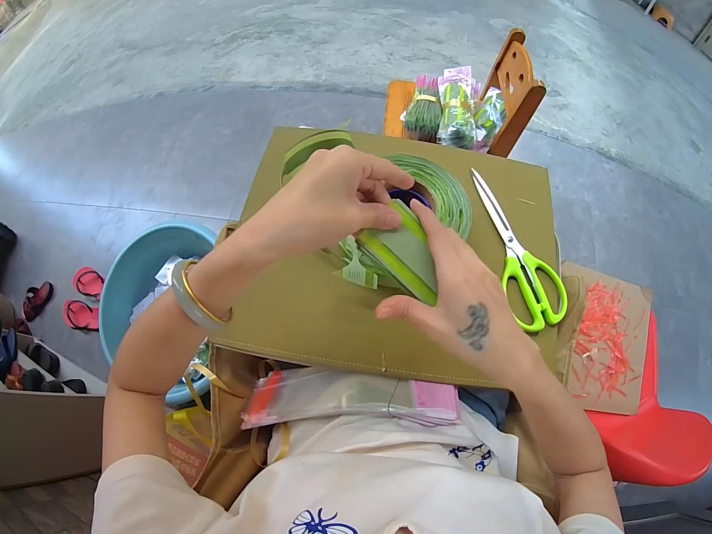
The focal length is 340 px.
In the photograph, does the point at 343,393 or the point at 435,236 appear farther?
the point at 343,393

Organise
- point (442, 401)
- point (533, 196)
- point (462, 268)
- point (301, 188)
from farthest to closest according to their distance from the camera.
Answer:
point (533, 196)
point (442, 401)
point (462, 268)
point (301, 188)

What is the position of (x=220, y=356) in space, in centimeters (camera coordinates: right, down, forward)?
(-19.7, 12.5, 45.3)

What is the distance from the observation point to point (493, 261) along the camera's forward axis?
0.424 m

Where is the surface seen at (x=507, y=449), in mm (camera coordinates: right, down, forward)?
(193, 234, 364)

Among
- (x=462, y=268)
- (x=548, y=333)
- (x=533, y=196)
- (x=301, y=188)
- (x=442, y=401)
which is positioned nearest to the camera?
(x=301, y=188)

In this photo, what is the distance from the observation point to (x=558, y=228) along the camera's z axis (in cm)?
99.3

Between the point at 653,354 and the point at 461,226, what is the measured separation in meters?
0.608

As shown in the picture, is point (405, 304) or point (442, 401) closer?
point (405, 304)

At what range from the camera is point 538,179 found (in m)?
0.473

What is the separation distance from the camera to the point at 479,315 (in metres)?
0.234

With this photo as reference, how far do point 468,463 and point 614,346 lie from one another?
47.7 cm

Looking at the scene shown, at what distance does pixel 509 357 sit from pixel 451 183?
25.1 cm

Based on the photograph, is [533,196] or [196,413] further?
[196,413]

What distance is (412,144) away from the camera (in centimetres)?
52.0

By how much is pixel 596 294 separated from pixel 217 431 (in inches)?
27.94

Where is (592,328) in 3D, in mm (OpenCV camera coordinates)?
(475, 117, 563)

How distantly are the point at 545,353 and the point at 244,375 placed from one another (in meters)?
0.418

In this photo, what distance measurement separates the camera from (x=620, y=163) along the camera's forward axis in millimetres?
1071

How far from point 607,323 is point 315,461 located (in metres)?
0.641

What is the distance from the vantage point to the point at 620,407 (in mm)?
515

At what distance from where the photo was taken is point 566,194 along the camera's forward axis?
1.038 m

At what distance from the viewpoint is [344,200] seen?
0.738 feet
